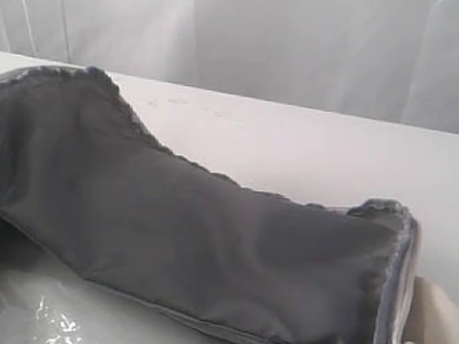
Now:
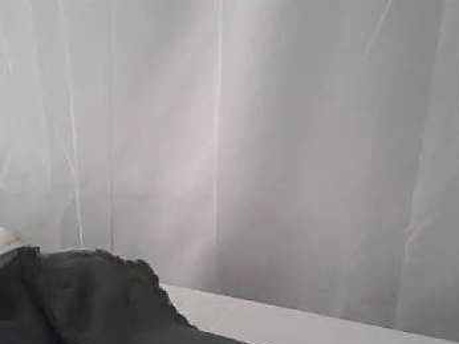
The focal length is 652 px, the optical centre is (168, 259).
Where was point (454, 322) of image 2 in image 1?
out of view
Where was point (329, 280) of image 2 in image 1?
[331, 59]
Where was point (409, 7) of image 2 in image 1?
out of view
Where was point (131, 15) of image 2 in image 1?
out of view
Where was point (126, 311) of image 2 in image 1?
[78, 145]
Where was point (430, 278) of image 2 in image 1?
[456, 53]
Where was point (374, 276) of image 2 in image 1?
[387, 53]
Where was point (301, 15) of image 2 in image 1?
out of view
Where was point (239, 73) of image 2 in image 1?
out of view
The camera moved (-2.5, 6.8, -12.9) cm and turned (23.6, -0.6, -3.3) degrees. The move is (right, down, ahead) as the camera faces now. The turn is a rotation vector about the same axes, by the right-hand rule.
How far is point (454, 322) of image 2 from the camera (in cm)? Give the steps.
In image 1: out of view, so can't triangulate
Estimated depth ≈ 81.9 cm
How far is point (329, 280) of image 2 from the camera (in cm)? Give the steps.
In image 1: (331, 59)
Lens distortion: small
With the camera's turn undone = (331, 59) rotated by (-23.6, 0.6, 3.3) degrees = (336, 343)
Disparity in y = 343 - 280 = 63 px
Pixels from centre = 343 - 259 = 84 px
Depth = (focal length × move down - pixels from centre × move ahead) / disparity = (652 × 6.8 - 84 × (-12.9)) / 63 = (4433.6 - (-1083.6)) / 63 = 5517.2 / 63 = 87.6 cm
